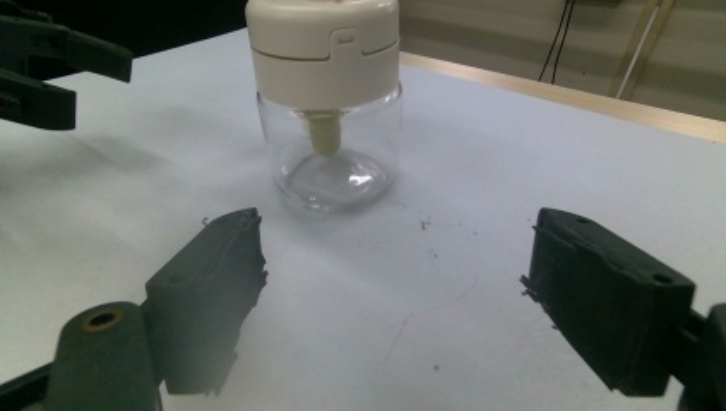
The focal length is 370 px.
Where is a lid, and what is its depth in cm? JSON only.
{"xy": [324, 41], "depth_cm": 16.6}
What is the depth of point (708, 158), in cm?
27.3
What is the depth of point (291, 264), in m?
0.198
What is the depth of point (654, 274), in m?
0.066
